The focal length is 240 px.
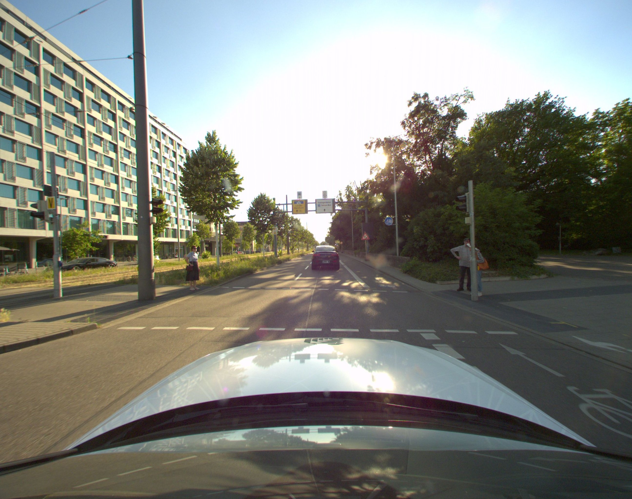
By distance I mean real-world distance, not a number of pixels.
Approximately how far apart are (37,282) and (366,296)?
16.9 metres

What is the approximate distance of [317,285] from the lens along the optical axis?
33.2 feet

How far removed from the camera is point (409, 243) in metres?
15.2

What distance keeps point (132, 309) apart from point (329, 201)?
23.5 m

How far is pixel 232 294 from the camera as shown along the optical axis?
8.19m

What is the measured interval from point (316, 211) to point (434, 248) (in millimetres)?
17702

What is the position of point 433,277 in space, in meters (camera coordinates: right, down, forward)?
(4.76, 1.21, 9.96)

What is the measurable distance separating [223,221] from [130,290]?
6075 mm

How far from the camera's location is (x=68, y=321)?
15.7 ft

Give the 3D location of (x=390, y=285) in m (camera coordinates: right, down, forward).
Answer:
(2.92, 1.55, 9.82)

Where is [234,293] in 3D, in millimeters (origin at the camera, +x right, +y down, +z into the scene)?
(-3079, 1597, 8489)

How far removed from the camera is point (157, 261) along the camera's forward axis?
23.9 metres

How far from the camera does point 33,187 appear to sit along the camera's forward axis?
30.8 metres

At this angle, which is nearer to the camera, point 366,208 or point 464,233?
point 464,233

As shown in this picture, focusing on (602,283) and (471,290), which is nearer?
(471,290)

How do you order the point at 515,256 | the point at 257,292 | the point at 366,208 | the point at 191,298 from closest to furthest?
the point at 191,298 < the point at 257,292 < the point at 515,256 < the point at 366,208

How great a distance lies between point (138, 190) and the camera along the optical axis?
7.12m

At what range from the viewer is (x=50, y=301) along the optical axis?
700 centimetres

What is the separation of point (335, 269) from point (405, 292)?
8.94 meters

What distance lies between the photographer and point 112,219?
4209 cm

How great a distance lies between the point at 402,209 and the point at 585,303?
12.8 metres

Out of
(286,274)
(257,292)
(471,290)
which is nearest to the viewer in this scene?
(471,290)

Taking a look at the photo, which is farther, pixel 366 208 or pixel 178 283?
pixel 366 208
